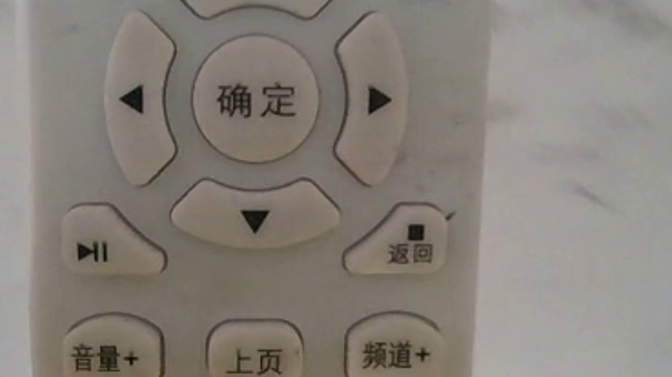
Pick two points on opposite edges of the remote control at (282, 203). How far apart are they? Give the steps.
Actual size ≈ 4.6 cm
Edge pixels: (35, 203), (478, 203)
Size in the image = 478 − 35 = 443 px
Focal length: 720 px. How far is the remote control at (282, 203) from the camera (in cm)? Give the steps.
Distance = focal length × actual size / size in the image = 720 × 4.6 / 443 = 7.5 cm
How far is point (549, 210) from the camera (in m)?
0.190
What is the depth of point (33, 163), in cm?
7.3
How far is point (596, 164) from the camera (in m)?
0.185
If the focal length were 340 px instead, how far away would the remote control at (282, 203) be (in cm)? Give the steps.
Distance = focal length × actual size / size in the image = 340 × 4.6 / 443 = 3.5 cm
